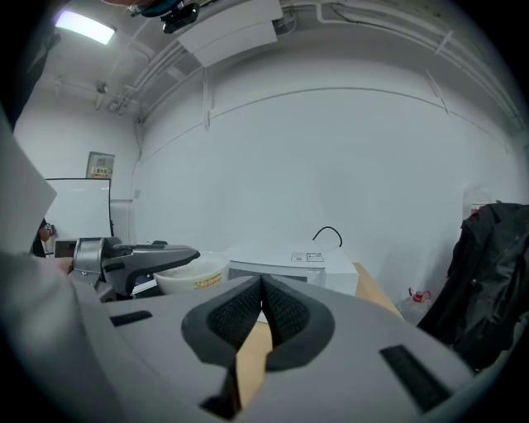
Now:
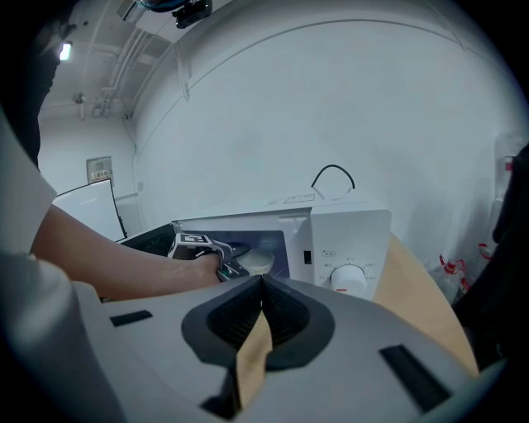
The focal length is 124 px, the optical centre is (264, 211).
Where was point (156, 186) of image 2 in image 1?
[156, 199]
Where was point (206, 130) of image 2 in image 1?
[221, 164]
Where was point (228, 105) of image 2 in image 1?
[246, 148]
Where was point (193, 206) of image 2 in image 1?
[193, 230]
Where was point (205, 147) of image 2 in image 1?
[218, 179]
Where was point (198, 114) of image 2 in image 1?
[216, 147]
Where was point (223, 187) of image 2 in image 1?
[229, 219]
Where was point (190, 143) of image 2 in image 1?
[203, 171]
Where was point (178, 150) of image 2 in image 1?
[189, 174]
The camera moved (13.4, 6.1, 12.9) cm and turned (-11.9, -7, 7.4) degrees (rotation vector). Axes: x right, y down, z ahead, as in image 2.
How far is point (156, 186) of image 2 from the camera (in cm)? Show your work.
In image 1: (156, 199)
Lens distortion: too large to triangulate
Depth ≈ 129.4 cm
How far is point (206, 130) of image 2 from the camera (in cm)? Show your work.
In image 1: (221, 164)
Lens distortion: too large to triangulate
Depth ≈ 78.8 cm
